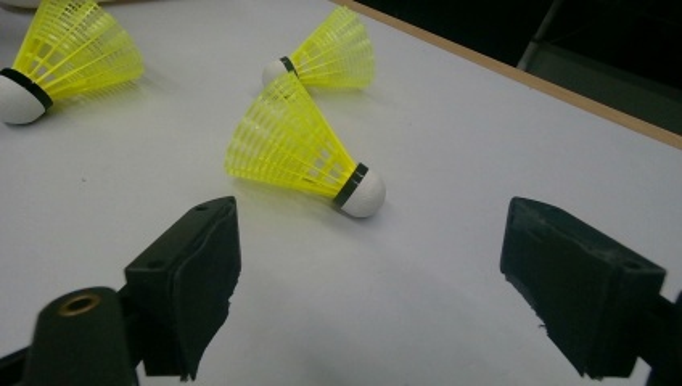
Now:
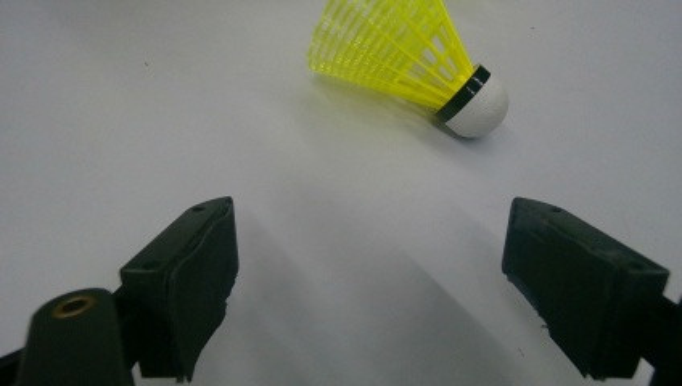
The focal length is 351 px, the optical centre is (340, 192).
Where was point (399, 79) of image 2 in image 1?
[300, 179]
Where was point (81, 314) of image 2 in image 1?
on the gripper
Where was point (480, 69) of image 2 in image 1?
[360, 166]
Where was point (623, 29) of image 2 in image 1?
[476, 119]
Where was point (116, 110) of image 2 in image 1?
[53, 226]
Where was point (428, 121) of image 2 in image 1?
[330, 207]
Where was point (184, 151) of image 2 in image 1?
[118, 256]
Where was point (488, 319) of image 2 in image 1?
[383, 364]
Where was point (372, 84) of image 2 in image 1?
[279, 184]
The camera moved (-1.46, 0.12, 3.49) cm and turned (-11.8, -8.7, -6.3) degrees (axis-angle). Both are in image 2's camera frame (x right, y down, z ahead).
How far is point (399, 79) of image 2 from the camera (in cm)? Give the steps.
Match in image 1: (300, 179)
Lens distortion: small
Corrected for the turn = (300, 179) rotated by (11.8, 8.7, 6.3) degrees = (359, 104)
Parallax in x = 359 − 399 = -40 px
Pixels from centre = 359 − 340 = 19 px
Depth = (focal length × move right − pixels from centre × move ahead) / parallax = (351 × (-1.46) − 19 × 3.49) / (-40) = (-512.46 − 66.31) / (-40) = -578.77 / (-40) = 14.5 cm
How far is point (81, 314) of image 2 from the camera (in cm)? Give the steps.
Match in image 1: it moves with the camera, so can't triangulate
Depth by eye ≈ 5.4 cm
